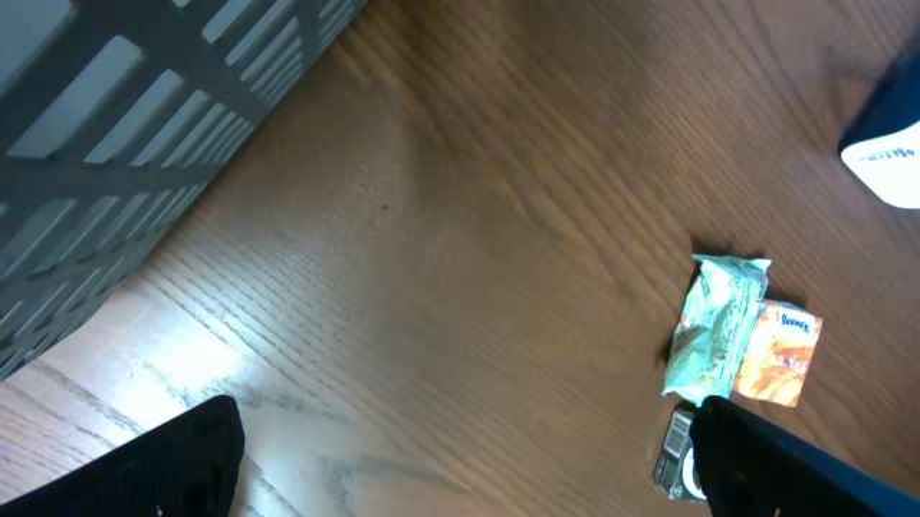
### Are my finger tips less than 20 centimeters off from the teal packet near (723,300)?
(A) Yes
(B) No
(B) No

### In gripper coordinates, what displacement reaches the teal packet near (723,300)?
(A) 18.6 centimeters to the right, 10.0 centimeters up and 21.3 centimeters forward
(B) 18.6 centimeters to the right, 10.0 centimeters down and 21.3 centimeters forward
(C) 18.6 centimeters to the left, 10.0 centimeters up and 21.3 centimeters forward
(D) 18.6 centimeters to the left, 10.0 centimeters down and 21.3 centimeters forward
(B) 18.6 centimeters to the right, 10.0 centimeters down and 21.3 centimeters forward

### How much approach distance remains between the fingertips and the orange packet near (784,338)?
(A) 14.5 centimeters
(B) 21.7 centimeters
(B) 21.7 centimeters

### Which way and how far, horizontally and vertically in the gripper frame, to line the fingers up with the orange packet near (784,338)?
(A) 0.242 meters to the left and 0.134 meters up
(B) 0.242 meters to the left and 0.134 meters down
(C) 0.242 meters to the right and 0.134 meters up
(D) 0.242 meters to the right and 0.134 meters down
(D) 0.242 meters to the right and 0.134 meters down

